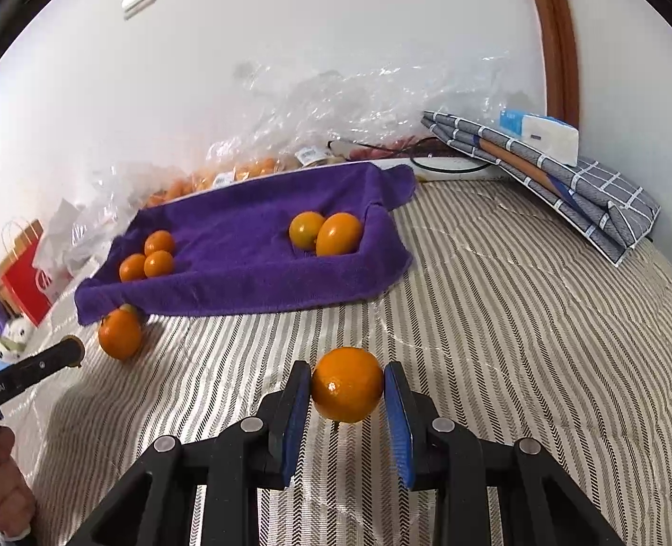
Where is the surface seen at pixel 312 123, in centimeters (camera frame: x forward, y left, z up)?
(43.5, 4.0, 24.7)

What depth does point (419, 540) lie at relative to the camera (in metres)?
0.08

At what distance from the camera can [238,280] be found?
19.9 centimetres

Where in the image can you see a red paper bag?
[29, 276]

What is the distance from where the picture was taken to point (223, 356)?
184 millimetres

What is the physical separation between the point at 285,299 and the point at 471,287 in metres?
0.13

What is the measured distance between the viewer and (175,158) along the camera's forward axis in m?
0.52

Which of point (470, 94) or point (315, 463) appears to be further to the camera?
point (470, 94)

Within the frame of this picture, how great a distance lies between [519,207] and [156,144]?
669 mm

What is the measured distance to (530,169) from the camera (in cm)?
23.6

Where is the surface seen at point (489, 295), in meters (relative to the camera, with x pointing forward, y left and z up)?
(0.183, -0.106, -0.015)

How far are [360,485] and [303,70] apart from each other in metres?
0.57

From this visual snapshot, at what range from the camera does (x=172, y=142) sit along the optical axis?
0.50 m

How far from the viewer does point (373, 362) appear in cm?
11.4

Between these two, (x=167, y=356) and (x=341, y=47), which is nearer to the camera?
(x=167, y=356)

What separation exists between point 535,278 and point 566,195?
0.337ft

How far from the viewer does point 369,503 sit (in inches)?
3.82

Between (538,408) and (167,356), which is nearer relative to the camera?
(538,408)
